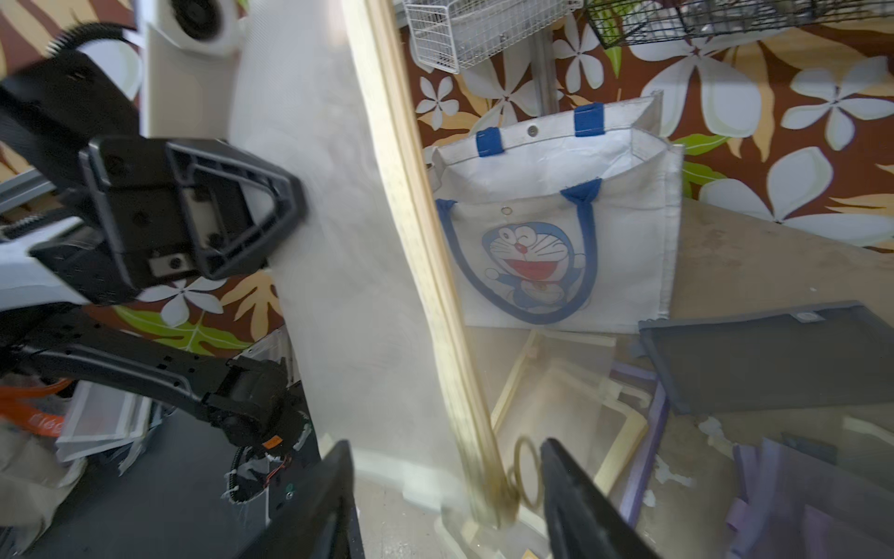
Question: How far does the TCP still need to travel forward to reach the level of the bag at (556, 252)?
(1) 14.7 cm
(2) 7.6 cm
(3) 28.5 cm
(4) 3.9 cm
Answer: 3

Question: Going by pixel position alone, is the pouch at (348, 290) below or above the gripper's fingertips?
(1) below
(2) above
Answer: 2

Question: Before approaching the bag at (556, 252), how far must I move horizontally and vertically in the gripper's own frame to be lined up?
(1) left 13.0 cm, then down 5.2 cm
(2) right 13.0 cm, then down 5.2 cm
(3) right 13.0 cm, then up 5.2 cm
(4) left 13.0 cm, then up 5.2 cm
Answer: 2

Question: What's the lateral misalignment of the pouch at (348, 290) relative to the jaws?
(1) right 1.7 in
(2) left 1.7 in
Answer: 2

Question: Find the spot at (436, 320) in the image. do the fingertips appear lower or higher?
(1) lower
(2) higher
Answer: 1

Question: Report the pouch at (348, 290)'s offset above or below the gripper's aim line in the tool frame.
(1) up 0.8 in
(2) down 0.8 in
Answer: 1

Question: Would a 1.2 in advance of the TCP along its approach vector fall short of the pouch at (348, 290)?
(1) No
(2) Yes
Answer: 2

